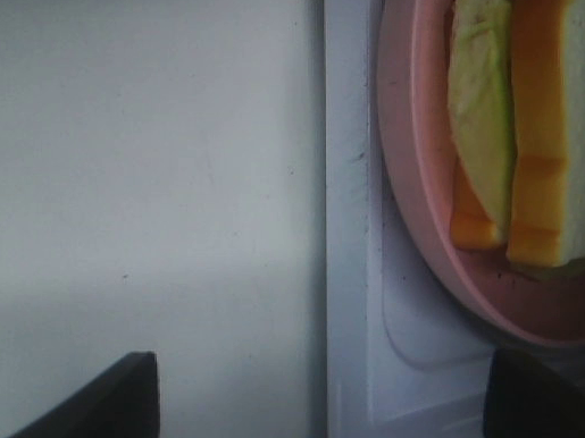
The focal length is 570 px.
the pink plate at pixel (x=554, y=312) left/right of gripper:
Right
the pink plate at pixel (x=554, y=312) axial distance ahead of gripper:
11.7 centimeters
